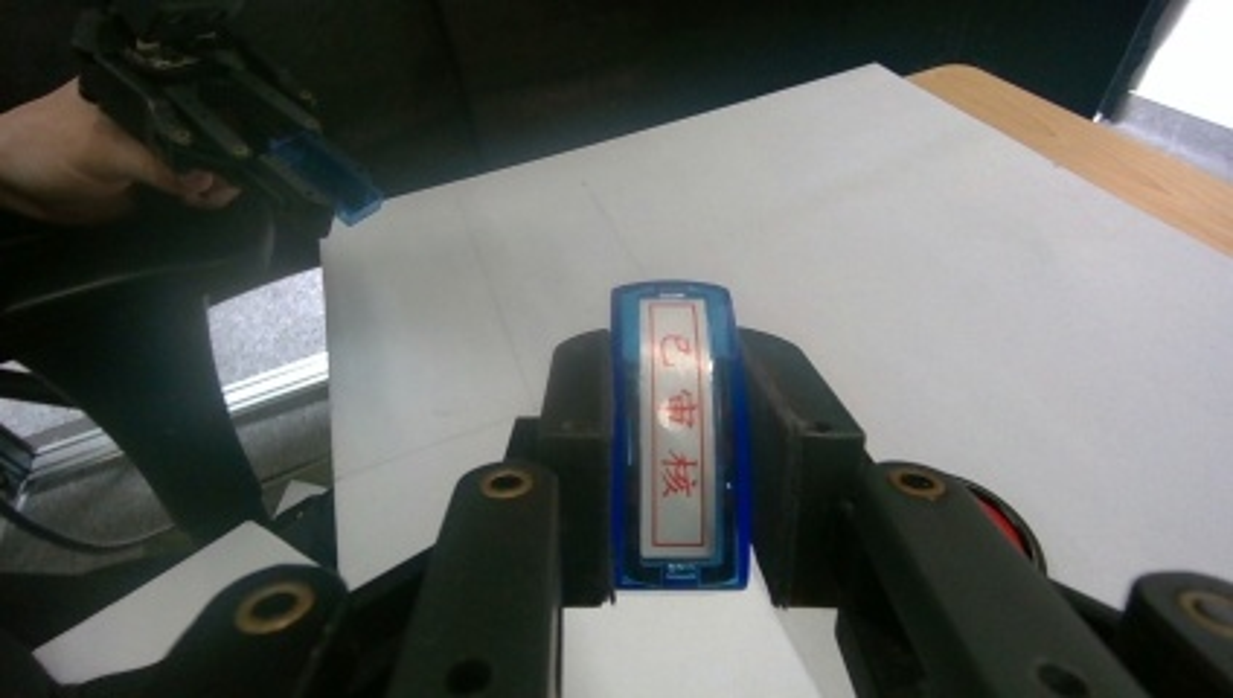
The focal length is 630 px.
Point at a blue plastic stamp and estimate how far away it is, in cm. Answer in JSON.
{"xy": [681, 423], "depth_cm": 9.0}
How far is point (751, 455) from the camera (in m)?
0.089
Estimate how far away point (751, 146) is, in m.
0.487
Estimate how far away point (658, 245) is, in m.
0.419
